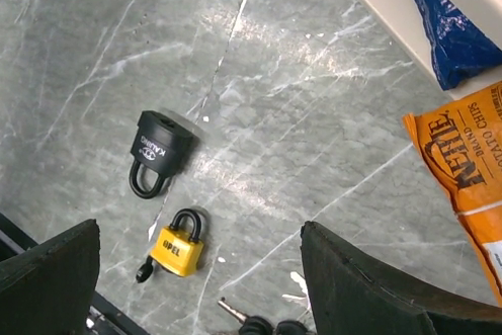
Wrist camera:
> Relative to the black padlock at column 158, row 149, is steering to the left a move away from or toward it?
Toward
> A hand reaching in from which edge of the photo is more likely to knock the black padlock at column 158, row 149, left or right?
Left
